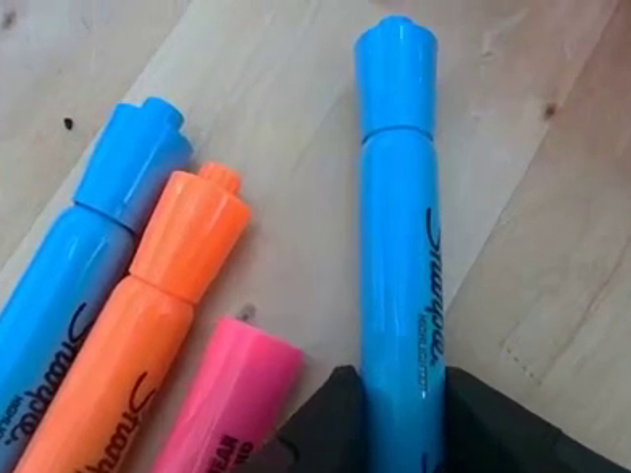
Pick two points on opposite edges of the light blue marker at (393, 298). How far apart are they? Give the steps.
True size ≈ 1.4 cm
Opposite edges: (360, 298), (441, 298)
Size in the image = 441 - 360 = 81 px
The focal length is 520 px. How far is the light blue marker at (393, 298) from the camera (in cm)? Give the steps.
Depth = focal length · true size / size in the image = 520 · 1.4 / 81 = 9.0 cm
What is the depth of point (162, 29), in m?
0.116
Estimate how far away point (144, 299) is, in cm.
9.9
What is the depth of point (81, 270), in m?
0.100
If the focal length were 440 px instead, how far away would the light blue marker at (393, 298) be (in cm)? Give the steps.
Depth = focal length · true size / size in the image = 440 · 1.4 / 81 = 7.6 cm
